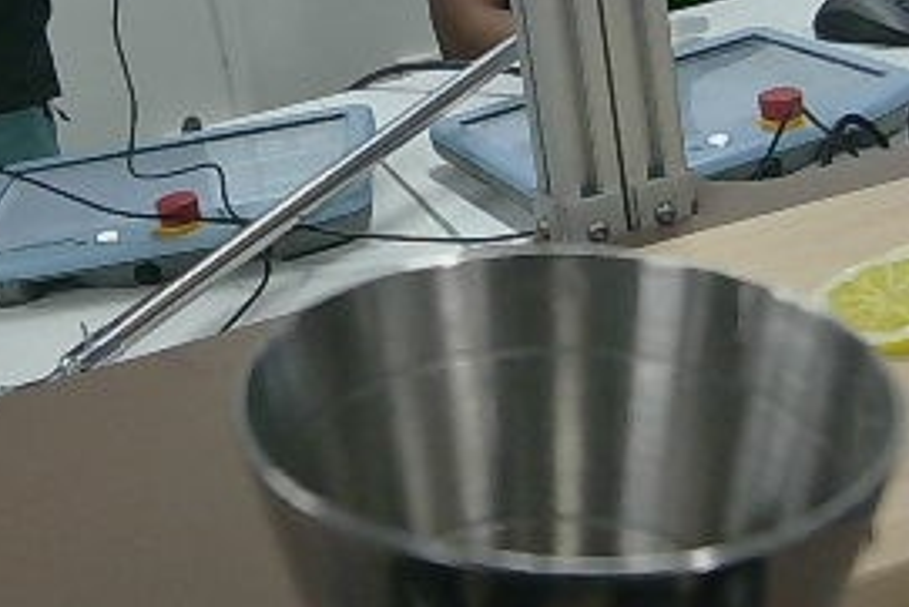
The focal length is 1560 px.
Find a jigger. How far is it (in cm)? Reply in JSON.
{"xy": [545, 591], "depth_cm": 13.9}
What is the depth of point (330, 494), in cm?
18.4
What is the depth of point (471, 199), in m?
1.07
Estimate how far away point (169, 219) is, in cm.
100.8
